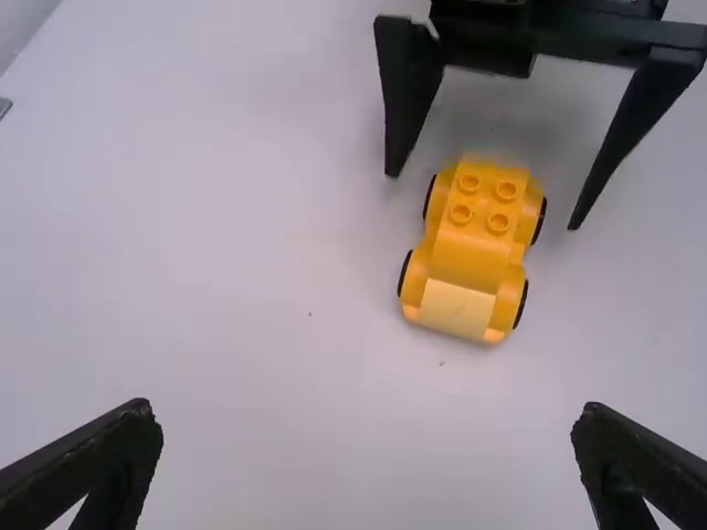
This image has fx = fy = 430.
nearer the camera, the spot at [63, 66] or the spot at [337, 212]: the spot at [337, 212]
camera depth of the spot at [281, 403]: 224 millimetres
depth at the spot at [207, 448]: 220 millimetres
